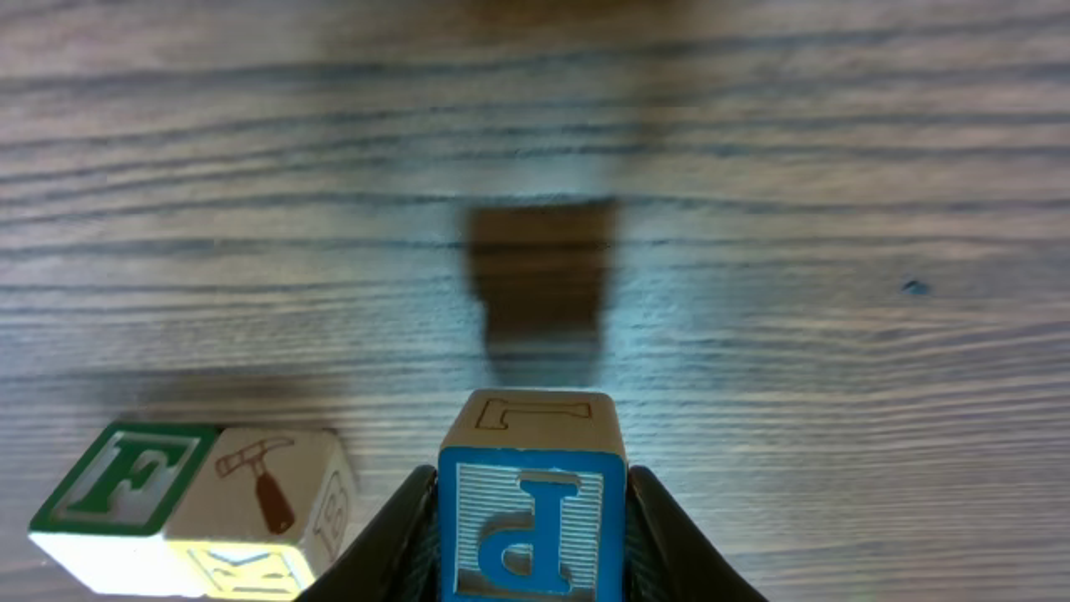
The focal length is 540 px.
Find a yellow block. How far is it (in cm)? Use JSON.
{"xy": [251, 571], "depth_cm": 12.3}
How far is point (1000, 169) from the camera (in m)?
0.087
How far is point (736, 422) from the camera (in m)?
0.131
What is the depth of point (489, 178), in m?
0.091
